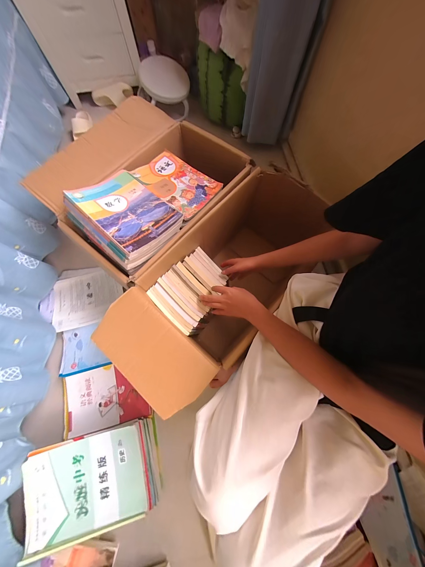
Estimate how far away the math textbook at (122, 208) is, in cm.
53.6
